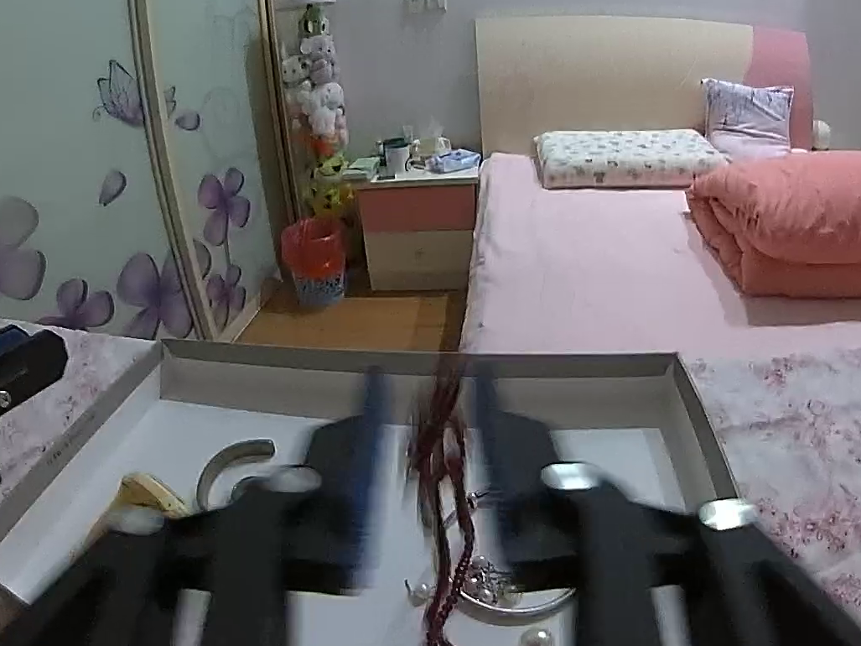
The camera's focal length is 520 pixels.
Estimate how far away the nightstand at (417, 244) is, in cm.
200.2
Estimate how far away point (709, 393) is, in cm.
27.0
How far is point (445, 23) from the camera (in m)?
1.949
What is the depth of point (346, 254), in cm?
203.2
